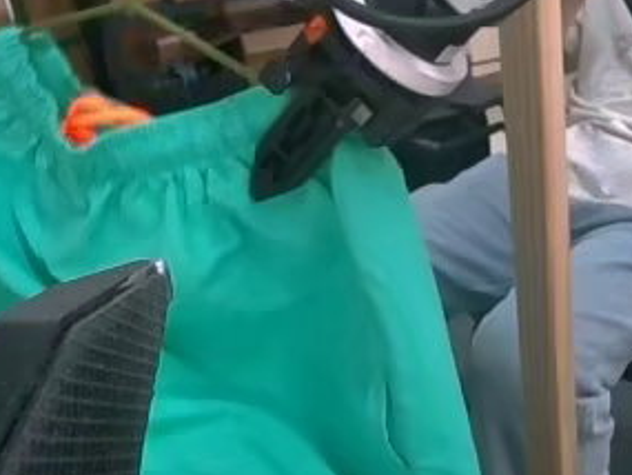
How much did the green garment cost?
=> The photo can't tell me that.
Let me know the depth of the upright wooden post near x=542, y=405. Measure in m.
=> 0.664 m
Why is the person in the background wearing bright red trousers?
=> The person's trousers are actually light blue, not red.
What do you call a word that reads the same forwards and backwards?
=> A palindrome
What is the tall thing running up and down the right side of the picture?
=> A wooden post
